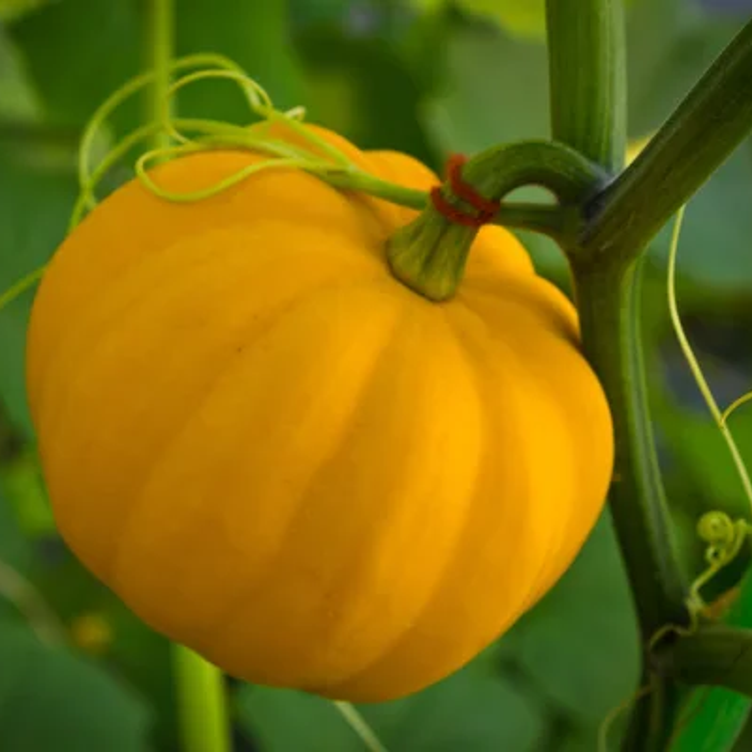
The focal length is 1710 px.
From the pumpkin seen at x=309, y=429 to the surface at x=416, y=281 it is fifty-eight millimetres.
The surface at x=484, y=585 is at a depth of four hundred thirty millimetres.
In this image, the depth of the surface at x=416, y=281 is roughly four hundred forty-six millimetres.
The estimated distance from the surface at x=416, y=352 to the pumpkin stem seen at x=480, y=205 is forty-three millimetres.
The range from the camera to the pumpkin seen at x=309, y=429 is four hundred twelve millimetres.
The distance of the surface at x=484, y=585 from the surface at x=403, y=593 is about twenty-one millimetres.
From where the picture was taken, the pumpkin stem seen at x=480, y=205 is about four hundred thirty-five millimetres away.
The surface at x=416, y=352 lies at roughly four hundred twenty-four millimetres from the camera.
